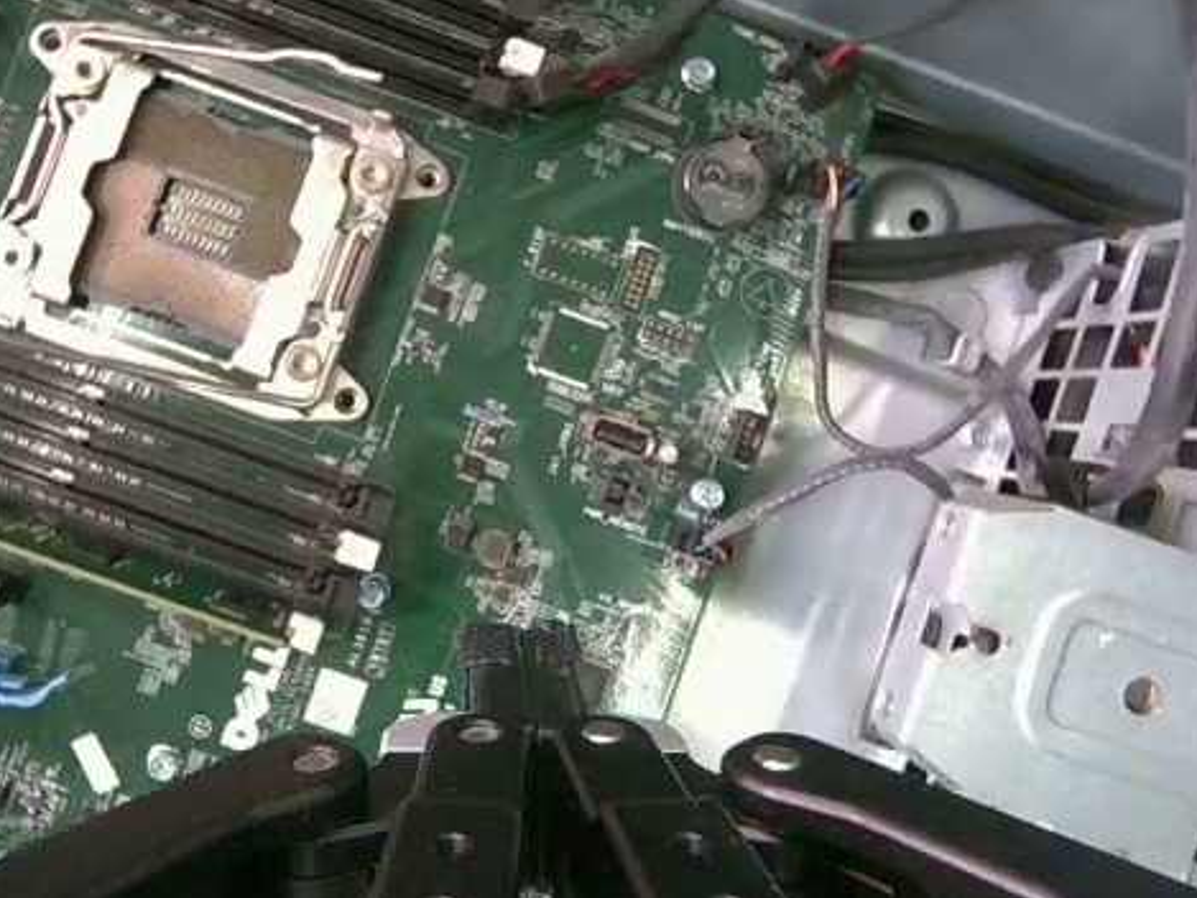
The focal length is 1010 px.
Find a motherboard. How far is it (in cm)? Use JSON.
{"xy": [162, 343], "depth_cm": 22.9}
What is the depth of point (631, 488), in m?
0.237
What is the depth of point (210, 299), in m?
0.233
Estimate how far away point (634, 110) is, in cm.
24.3
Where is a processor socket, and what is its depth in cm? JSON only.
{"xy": [190, 228], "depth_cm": 23.5}
